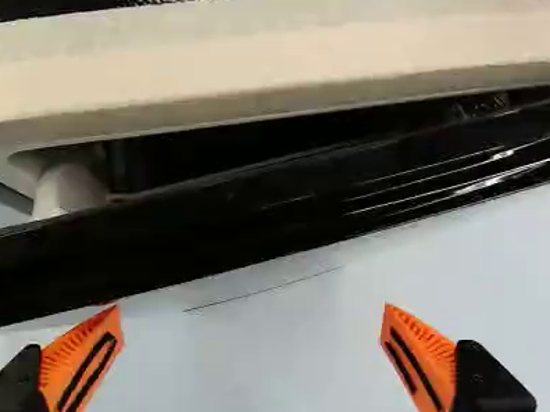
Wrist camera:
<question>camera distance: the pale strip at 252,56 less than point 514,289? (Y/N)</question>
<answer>Y</answer>
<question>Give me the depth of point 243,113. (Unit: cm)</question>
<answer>About 16.4 centimetres</answer>
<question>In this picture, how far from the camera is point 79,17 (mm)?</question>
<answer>About 151 millimetres</answer>
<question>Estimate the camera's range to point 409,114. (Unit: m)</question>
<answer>About 0.203 metres</answer>
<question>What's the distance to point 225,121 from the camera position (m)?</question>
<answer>About 0.165 metres</answer>
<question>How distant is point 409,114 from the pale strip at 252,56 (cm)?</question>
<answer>About 9.9 centimetres</answer>
